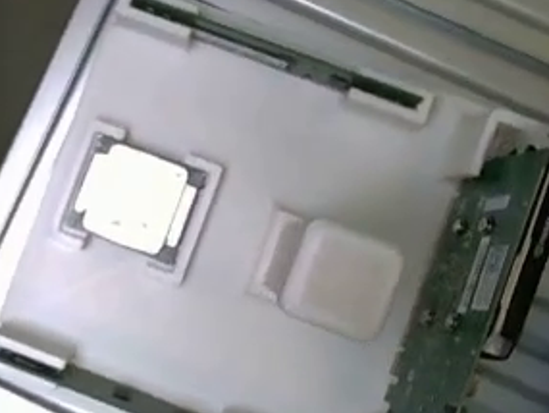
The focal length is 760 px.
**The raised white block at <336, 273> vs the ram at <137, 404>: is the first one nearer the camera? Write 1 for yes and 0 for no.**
1

